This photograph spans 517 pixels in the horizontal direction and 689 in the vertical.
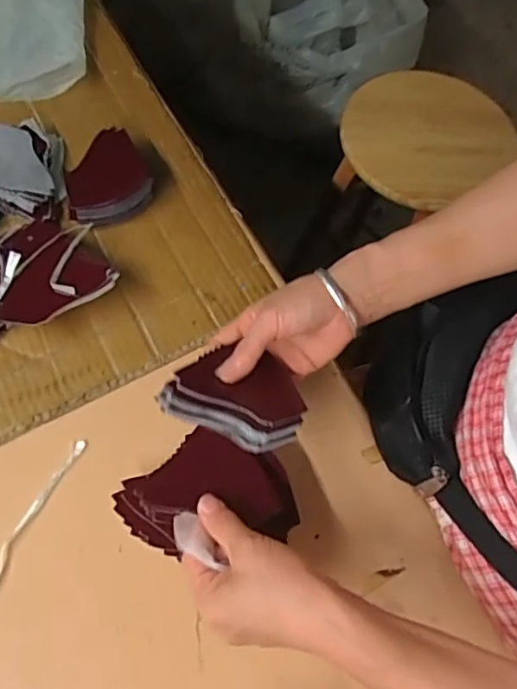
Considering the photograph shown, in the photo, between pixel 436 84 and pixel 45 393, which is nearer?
pixel 45 393

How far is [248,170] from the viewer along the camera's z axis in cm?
176.5

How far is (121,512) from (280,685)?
172mm

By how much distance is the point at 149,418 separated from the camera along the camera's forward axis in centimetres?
51.5

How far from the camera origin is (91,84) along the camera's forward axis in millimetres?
673

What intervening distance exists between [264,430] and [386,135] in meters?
0.640

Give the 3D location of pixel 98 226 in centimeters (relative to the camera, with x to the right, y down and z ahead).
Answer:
(-16.3, -12.0, 58.7)

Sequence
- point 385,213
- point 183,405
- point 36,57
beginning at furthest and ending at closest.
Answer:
point 385,213, point 36,57, point 183,405

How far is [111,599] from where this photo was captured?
469 millimetres

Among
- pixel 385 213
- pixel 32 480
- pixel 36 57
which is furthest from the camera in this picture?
pixel 385 213

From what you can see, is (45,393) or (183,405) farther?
(45,393)

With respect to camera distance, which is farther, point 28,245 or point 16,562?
point 28,245

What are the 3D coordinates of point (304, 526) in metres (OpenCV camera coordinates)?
(0.037, 0.146, 0.493)

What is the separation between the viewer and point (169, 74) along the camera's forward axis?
1574 millimetres

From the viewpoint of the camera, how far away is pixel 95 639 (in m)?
0.458

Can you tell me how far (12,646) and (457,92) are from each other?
3.116 feet

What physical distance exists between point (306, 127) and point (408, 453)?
1369 mm

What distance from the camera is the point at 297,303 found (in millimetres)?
442

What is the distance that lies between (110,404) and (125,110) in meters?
0.357

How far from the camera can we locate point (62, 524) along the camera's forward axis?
1.582ft

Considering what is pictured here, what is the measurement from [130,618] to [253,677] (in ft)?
0.329

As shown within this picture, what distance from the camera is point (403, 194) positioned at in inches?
34.32

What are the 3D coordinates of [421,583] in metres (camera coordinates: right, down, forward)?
(0.127, 0.185, 0.482)
